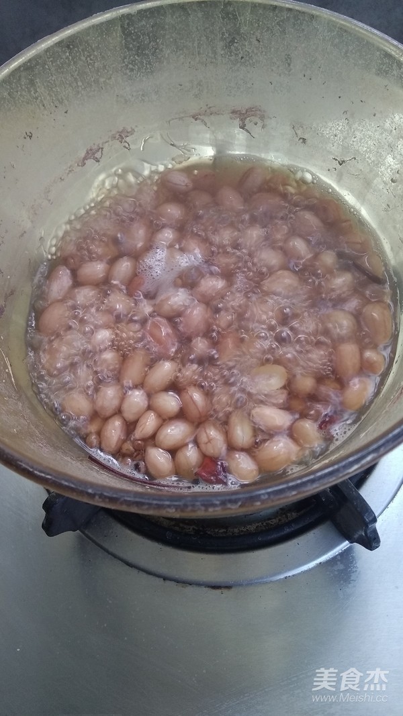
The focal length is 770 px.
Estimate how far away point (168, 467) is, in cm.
39.4
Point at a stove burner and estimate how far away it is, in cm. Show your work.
Location: (240, 525)
Endpoints: (42, 525), (375, 520)
Size in the image = sqrt((375 - 42)^2 + (525 - 520)^2) = 333 px
Real size: about 17.1 cm
Depth = focal length * real size / size in the image = 770 * 17.1 / 333 = 39.5 cm
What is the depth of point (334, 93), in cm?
47.1
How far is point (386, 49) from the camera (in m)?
0.408
